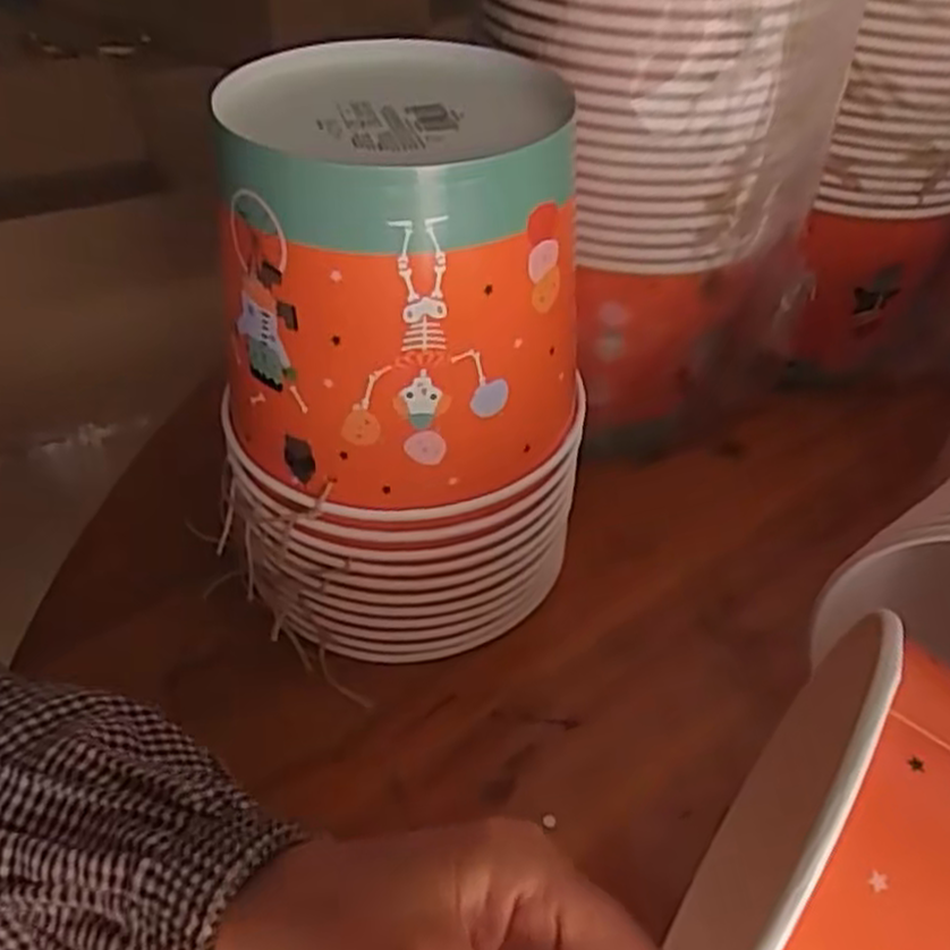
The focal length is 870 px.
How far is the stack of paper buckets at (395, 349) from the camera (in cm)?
38.1
